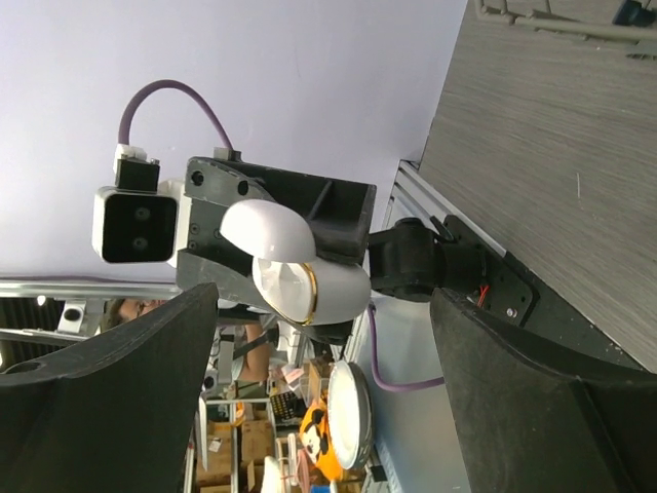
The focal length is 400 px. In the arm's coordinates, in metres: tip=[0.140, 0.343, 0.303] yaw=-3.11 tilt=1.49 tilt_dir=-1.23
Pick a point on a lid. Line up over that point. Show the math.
Lid: at (263, 228)
Spot straight below the gripper: (322, 294)
Gap right in the picture ≈ 0.024 m, after correcting for the viewing angle (in raw pixels, the point is left of the landing spot)
Gap up in the picture ≈ 0.013 m
Picture right, in the arm's axes = (cos(yaw), sin(yaw)) = (cos(-3.11), sin(-3.11)) = (-1.000, -0.032)
Picture up, in the arm's axes = (-sin(yaw), cos(yaw)) = (0.032, -1.000)
Move = gap right × picture right + gap up × picture up = 0.024 × (-1.000, -0.032) + 0.013 × (0.032, -1.000) = (-0.024, -0.014) m
Goal = tip + move = (0.140, 0.343) + (-0.024, -0.014) = (0.116, 0.329) m
Distance to move = √((-0.024)² + (-0.014)²) = 0.028 m
Lined up to begin with (within 0.02 m)? 0.028 ≥ 0.02, so no
